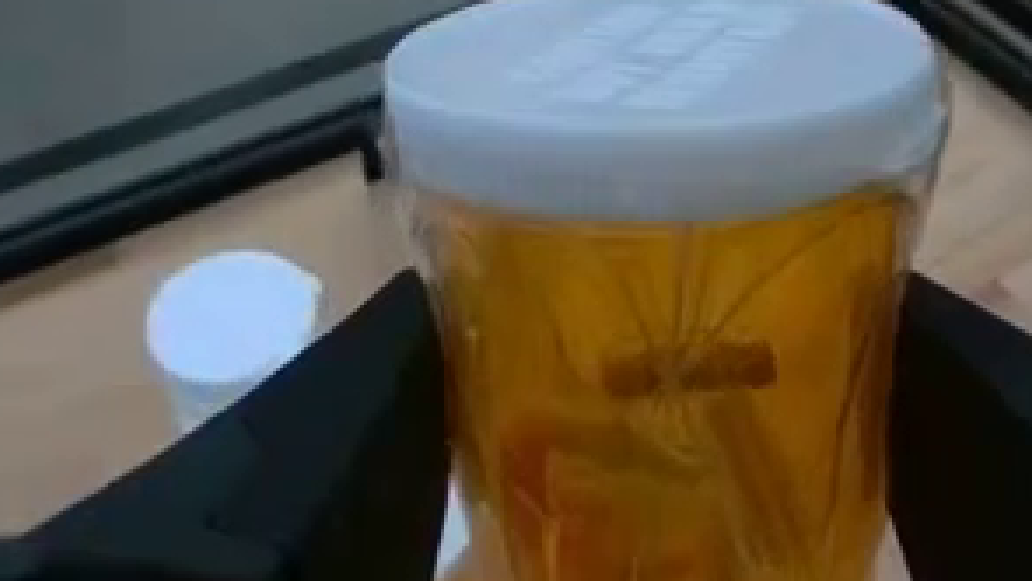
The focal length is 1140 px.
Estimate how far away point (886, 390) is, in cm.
9.3
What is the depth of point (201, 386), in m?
0.250
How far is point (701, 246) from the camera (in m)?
0.079
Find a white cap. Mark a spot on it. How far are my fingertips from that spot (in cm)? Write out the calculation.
Where the fingertips would meet: at (668, 330), depth ≈ 11.0 cm
White cap: at (652, 99), depth ≈ 8.3 cm
Ahead = object depth - fingertip depth = 8.3 - 11.0 = -2.7 cm
Right of the fingertips ≈ -0.4 cm
Down from the fingertips ≈ -2.1 cm
Distance = √(ahead² + right² + down²) = √((-2.7)² + (-0.4)² + (-2.1)²) = 3.4 cm
